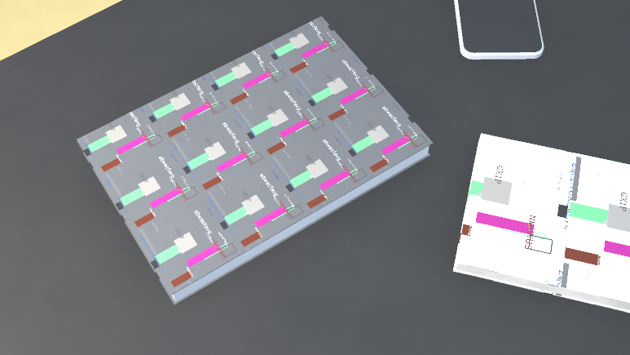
Of pixel (308,60) and pixel (583,250), which one is farther from the camera? Tell me briefly.

Of the two, pixel (583,250) and pixel (308,60), the farther is pixel (308,60).

camera to the book at (251,155) distance pls
Tell me briefly.

The book at (251,155) appears at a camera distance of 64.0 cm.

From the camera, how far is pixel (172,135)? Tell me briefly.

The z-distance from the camera to pixel (172,135) is 65.0 cm.

Give me the direct distance from pixel (365,122) to the book at (251,155). Tell me briefly.

Going straight from pixel (365,122) to the book at (251,155) covers 9.7 cm.

What distance is pixel (402,256) from the camera at? Tell me briefly.

Along the camera's viewing axis, pixel (402,256) is 61.4 cm out.

